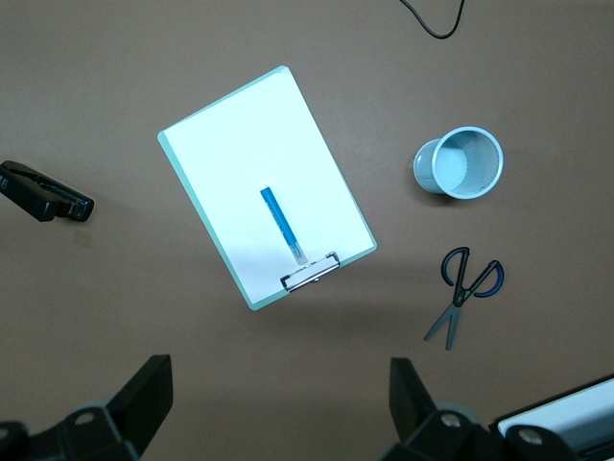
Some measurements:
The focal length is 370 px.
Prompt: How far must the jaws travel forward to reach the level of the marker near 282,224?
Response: 15.8 in

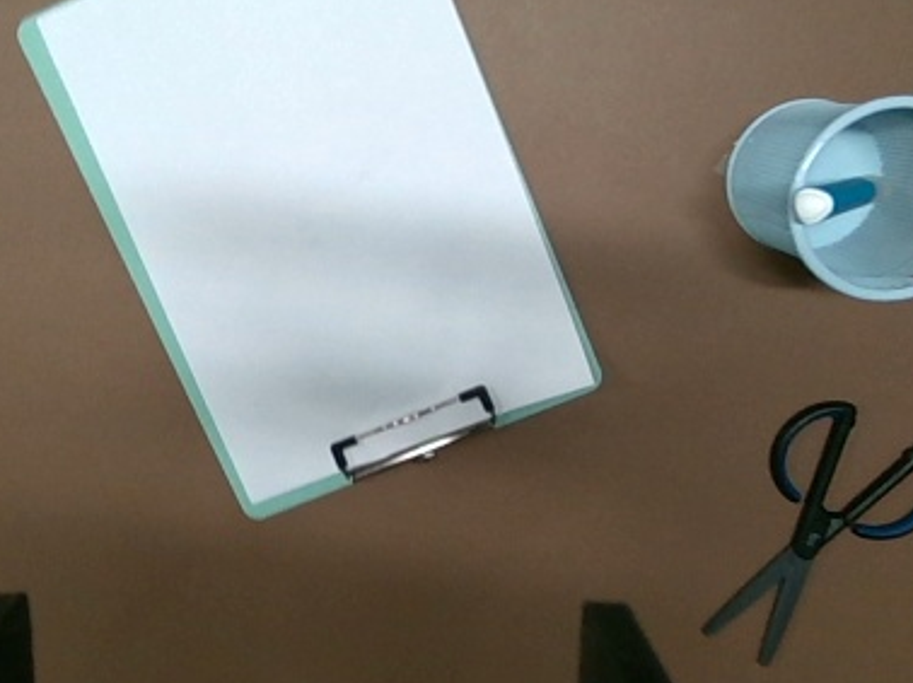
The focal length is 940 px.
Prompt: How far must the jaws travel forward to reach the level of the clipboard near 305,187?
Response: 14.1 in

